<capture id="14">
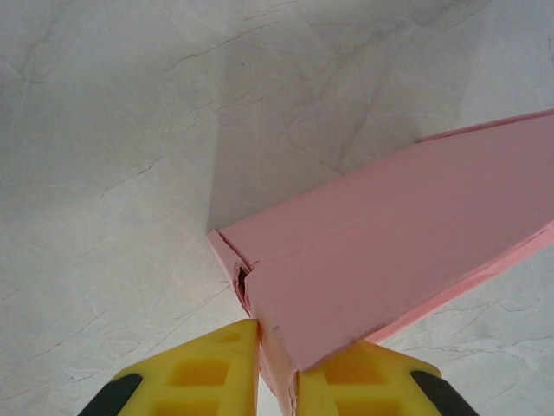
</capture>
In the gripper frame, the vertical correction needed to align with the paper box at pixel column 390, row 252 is 20 mm up.
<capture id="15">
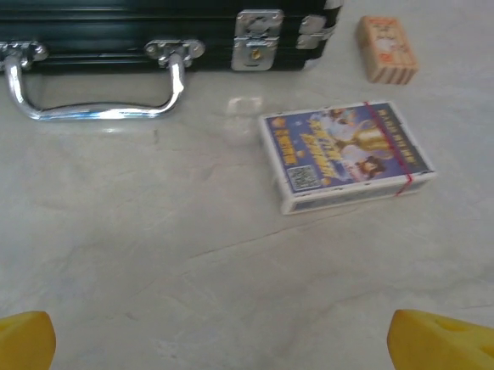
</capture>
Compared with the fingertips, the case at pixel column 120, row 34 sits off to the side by 57 mm left.
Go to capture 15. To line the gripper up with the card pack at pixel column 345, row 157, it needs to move 71 mm right.
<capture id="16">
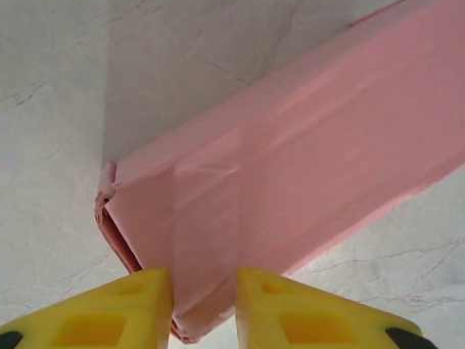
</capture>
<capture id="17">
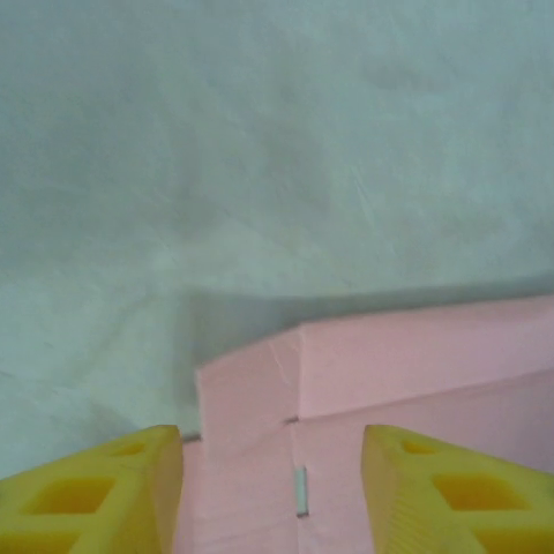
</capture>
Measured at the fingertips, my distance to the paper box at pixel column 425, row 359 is 119 mm.
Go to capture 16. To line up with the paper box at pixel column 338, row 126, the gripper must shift right.
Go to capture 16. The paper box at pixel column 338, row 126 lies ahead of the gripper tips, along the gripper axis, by 23 mm.
